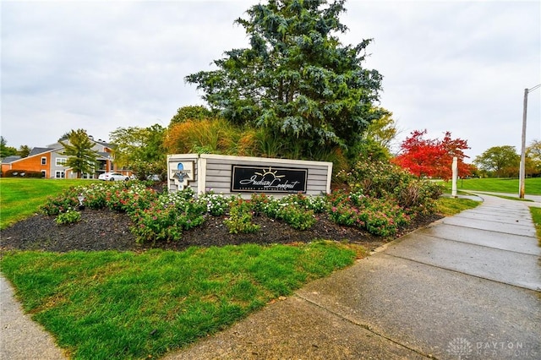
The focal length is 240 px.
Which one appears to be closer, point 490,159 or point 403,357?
point 403,357

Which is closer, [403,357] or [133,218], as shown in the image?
[403,357]

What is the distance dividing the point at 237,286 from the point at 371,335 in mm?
1176

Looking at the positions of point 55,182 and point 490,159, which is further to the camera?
point 490,159

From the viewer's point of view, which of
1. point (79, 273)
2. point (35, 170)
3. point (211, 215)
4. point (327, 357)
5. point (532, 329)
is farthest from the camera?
point (35, 170)

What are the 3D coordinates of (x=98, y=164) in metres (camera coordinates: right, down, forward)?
(-20.74, -1.89, 29.45)

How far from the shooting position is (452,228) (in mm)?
5230

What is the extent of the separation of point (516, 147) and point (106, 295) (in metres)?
57.2

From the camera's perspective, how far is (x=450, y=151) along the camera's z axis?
12008 mm

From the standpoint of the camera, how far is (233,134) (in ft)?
20.1

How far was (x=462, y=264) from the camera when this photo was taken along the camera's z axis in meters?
3.15

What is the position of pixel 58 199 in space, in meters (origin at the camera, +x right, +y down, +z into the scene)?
(-4.15, 0.37, 4.79)

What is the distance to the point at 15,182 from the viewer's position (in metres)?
11.4

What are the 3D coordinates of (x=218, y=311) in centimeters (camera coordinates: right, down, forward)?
(-40, 102, 190)

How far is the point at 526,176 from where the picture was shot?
3981 centimetres

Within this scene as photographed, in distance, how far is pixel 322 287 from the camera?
2432 millimetres

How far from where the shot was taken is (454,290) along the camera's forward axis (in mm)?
2441

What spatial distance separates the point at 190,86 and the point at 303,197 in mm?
5213

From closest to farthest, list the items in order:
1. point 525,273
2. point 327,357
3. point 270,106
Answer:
point 327,357 → point 525,273 → point 270,106

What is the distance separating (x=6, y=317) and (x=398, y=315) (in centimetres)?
303

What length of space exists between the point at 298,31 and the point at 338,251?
6.14 metres

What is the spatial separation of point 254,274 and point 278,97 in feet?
19.1

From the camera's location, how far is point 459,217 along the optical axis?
6.61 metres
